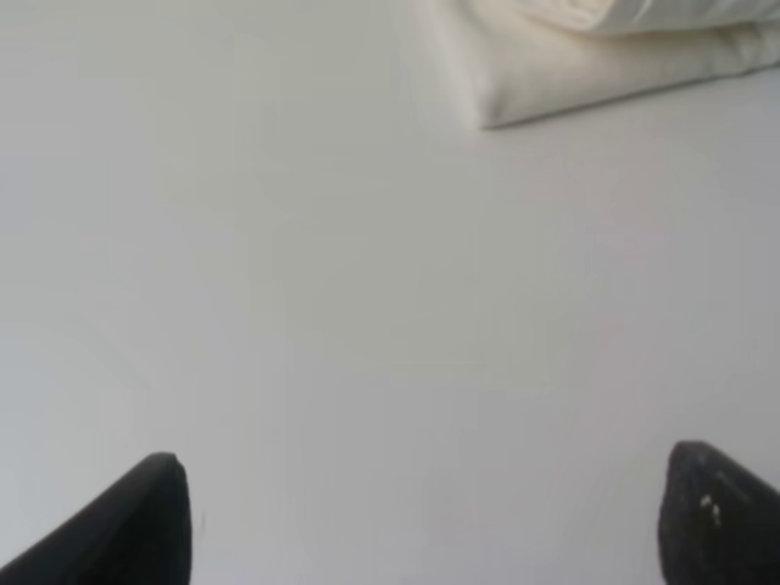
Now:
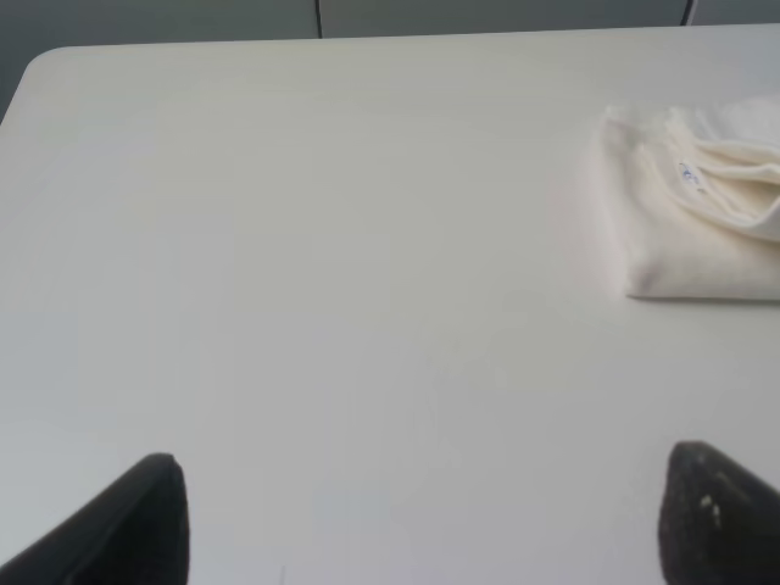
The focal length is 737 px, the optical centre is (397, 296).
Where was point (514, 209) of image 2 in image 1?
[345, 54]
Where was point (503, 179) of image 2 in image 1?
[325, 20]
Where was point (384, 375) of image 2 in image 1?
[250, 287]
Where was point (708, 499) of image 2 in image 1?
on the gripper
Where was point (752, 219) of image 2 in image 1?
[593, 16]
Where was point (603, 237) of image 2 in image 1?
[445, 65]
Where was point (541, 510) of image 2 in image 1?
[437, 382]
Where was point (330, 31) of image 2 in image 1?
out of view
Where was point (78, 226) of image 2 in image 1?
out of view
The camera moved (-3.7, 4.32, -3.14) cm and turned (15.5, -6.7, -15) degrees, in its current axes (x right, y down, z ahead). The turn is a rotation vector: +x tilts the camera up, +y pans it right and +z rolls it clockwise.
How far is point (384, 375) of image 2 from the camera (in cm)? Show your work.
Match in image 1: (250, 287)
Lens distortion: small
Corrected for the turn = (250, 287) rotated by (-15.5, 6.7, 15) degrees = (316, 459)
Shift in y = 459 - 375 = 84 px
Pixels from centre = 459 - 296 = 163 px
Depth = (focal length · move down - pixels from centre · move ahead) / shift = (737 · 4.32 - 163 · (-3.14)) / 84 = (3183.84 - (-511.82)) / 84 = 3695.66 / 84 = 44.0 cm
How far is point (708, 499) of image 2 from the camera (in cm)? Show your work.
Match in image 1: it moves with the camera, so can't triangulate
Depth by eye ≈ 10.6 cm
